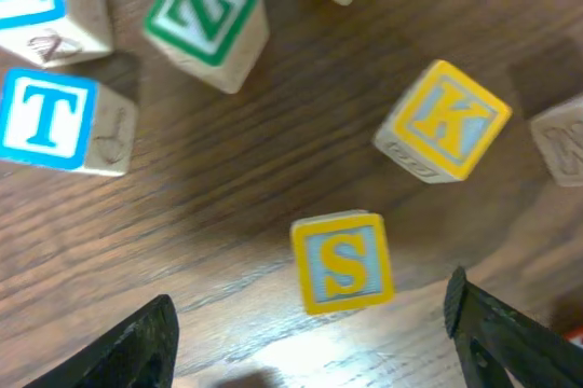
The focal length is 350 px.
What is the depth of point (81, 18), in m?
0.122
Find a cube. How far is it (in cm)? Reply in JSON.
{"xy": [339, 238], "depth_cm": 11.4}
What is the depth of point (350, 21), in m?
0.146
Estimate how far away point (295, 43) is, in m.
0.145
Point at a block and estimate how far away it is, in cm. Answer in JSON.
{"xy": [444, 123], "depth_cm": 11.5}
